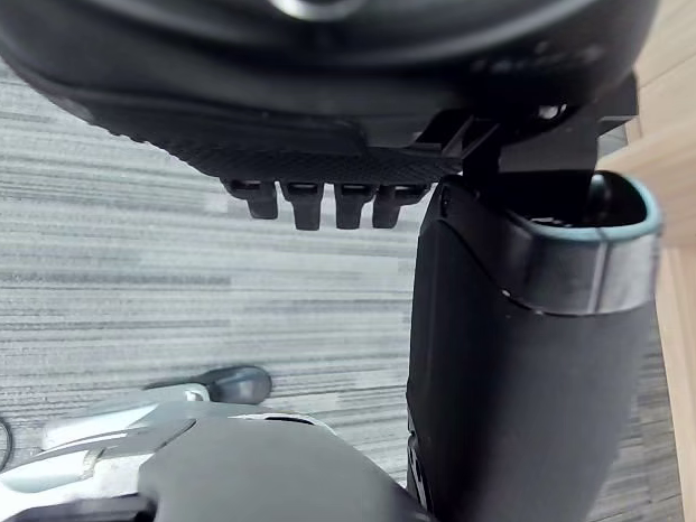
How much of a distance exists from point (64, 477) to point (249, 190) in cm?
8.9

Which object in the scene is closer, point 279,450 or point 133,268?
point 279,450

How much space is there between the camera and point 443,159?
0.208ft

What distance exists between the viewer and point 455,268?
1.99 inches

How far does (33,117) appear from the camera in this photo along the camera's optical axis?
563 millimetres

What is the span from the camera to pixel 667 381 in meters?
0.83

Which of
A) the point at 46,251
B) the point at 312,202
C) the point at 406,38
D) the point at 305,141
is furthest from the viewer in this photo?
the point at 46,251

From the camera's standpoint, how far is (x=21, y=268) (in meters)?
0.52

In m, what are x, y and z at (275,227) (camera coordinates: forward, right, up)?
(0.626, -0.134, 0.060)

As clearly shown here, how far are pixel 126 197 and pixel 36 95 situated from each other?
222mm

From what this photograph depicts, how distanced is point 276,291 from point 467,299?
0.58 metres

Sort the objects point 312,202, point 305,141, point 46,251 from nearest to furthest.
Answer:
point 305,141 < point 312,202 < point 46,251

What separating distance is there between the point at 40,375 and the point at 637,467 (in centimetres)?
121.7

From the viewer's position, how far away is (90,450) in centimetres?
7.7

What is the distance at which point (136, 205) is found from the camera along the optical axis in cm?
57.5

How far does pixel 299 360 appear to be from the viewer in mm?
592

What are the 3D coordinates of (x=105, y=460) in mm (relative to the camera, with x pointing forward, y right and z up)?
(70, -51, -42)

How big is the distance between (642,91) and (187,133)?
1.30 metres

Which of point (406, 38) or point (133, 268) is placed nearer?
point (406, 38)

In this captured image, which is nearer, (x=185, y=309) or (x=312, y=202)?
(x=312, y=202)

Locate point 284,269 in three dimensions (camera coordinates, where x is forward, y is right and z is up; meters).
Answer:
(0.615, -0.116, -0.016)

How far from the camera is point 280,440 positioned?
7.4 centimetres
